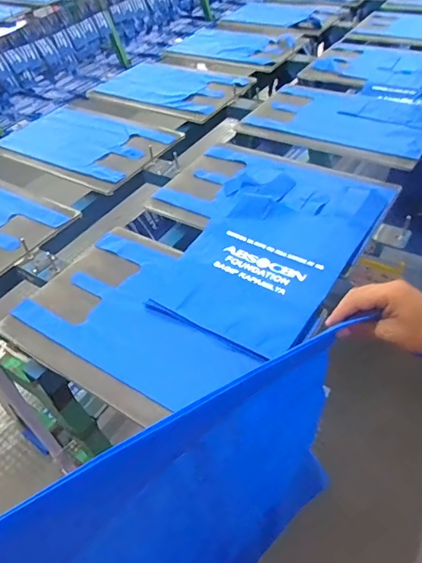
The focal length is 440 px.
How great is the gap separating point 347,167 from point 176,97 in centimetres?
75.6

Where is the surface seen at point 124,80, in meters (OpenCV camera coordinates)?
(-0.390, -0.903, 1.966)

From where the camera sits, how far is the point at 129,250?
1091 millimetres

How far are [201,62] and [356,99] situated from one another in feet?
3.029

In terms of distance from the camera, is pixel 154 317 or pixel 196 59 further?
pixel 196 59

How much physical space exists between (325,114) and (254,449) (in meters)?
1.367

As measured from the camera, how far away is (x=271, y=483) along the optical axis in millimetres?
520

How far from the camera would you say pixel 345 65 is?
6.113ft

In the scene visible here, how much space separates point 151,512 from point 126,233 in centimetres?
84.7

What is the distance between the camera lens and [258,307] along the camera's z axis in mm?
924

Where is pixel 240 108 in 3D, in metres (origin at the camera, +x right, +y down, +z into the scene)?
(0.111, -0.659, 1.664)

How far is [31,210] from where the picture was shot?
1.252m

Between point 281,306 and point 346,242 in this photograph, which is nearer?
point 281,306

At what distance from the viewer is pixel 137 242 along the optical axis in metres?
1.112

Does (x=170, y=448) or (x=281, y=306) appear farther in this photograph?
(x=281, y=306)

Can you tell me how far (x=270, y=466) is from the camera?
51.2cm

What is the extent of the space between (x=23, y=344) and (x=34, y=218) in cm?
45.2

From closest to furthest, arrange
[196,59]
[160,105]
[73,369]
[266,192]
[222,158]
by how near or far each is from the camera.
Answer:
[73,369] → [266,192] → [222,158] → [160,105] → [196,59]

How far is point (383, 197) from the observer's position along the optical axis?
3.809ft

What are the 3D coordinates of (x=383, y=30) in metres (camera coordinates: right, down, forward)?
(0.877, -1.279, 2.230)

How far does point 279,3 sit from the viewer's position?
244.1 cm

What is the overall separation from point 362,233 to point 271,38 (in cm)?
145.0

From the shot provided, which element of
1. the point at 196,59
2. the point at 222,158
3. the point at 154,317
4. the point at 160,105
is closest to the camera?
the point at 154,317
